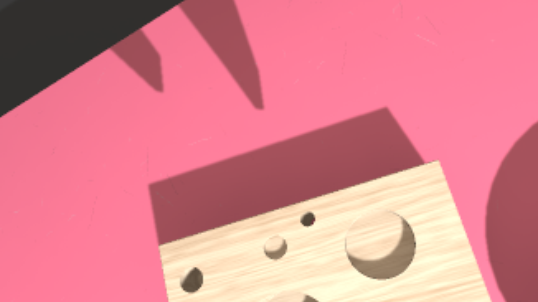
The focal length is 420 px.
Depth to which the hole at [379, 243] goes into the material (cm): 0.6cm
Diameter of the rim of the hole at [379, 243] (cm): 2.9cm
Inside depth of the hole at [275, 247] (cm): 0.3cm
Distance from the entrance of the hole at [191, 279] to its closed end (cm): 2.0cm
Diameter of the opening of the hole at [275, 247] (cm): 1.1cm
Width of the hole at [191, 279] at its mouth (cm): 1.1cm
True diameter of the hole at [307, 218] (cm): 0.7cm
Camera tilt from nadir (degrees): 21 deg
